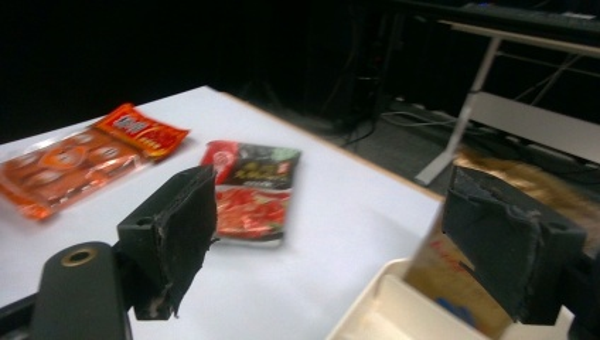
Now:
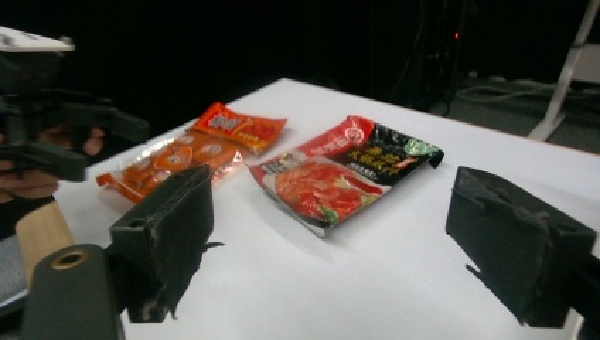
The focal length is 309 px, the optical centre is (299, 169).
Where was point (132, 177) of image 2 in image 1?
[11, 173]
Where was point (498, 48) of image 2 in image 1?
[421, 81]
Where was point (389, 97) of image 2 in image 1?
[321, 110]
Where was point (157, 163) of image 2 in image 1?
[44, 160]
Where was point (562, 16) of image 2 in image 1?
[470, 63]
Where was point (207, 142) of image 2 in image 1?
[105, 143]
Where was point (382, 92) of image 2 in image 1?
[315, 105]
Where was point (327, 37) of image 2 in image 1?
[268, 45]
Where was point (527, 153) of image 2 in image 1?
[382, 188]
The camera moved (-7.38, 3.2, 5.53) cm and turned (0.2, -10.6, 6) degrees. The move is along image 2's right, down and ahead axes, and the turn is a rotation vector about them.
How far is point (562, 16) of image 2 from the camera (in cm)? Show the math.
In image 1: (470, 63)
Lens distortion: small
Without the rotation = (470, 63) rotated by (-0.2, 10.6, -6) degrees = (539, 28)
Disparity in x = 539 − 562 = -23 px
Pixels from centre = 539 − 299 = 240 px
Depth = (focal length × move right − pixels from centre × move ahead) ÷ disparity = (309 × (-7.38) − 240 × 5.53) ÷ (-23) = (-2280.42 − 1327.2) ÷ (-23) = -3607.62 ÷ (-23) = 156.9 cm
